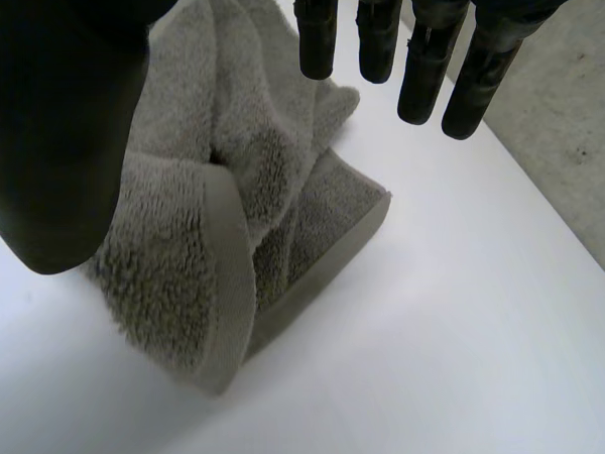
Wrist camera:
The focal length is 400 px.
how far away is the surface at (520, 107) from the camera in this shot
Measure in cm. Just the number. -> 61.8
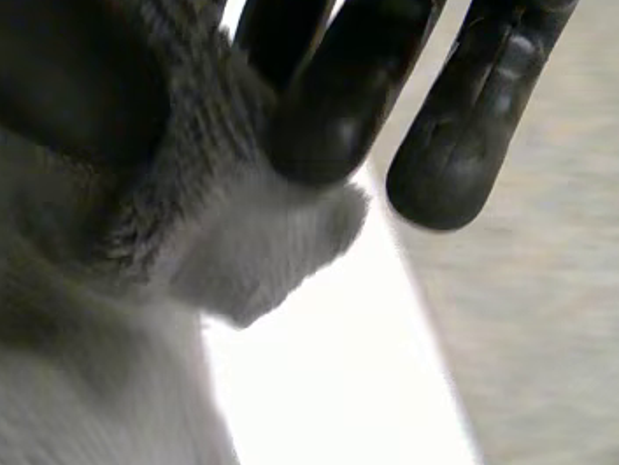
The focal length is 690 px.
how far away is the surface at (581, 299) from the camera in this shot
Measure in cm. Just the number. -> 64.7
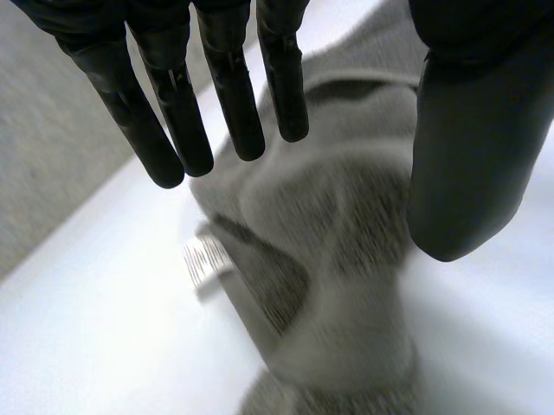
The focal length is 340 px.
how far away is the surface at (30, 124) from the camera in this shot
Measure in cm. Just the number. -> 61.0
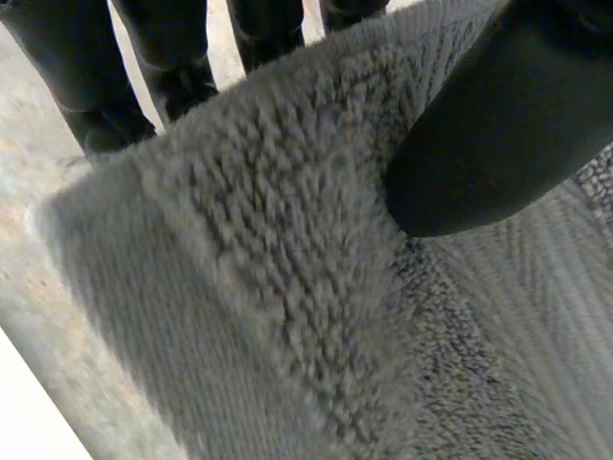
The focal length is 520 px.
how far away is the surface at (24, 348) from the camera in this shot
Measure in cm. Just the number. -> 66.2
